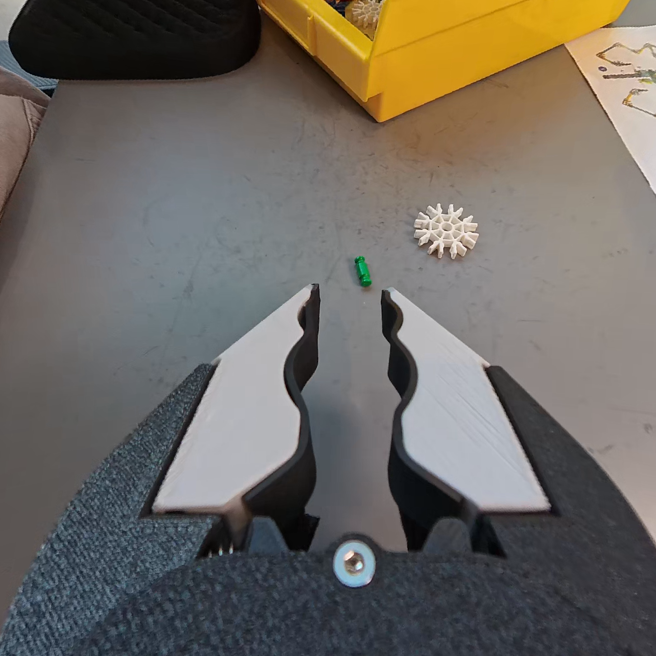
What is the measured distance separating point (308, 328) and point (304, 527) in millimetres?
91

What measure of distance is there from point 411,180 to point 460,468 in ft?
0.703

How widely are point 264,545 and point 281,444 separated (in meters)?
0.020

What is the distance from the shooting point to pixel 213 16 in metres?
0.293

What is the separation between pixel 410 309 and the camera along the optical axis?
0.119 m

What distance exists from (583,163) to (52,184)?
353 mm

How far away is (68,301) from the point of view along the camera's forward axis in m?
0.208

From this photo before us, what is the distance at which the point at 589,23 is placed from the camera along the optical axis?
29.2 centimetres

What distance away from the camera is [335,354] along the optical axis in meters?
0.188

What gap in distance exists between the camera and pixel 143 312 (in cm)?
20.3

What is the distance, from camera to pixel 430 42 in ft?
0.732

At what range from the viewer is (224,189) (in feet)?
0.790

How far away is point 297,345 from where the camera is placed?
0.338ft

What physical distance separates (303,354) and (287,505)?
43mm

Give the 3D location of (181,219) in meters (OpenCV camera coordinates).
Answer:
(-0.089, -0.066, 0.231)

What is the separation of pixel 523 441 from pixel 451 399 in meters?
0.017

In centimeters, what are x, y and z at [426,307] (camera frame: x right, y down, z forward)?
(5.5, -1.1, 19.8)

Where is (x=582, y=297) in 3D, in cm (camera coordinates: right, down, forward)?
(14.5, -1.7, 19.7)
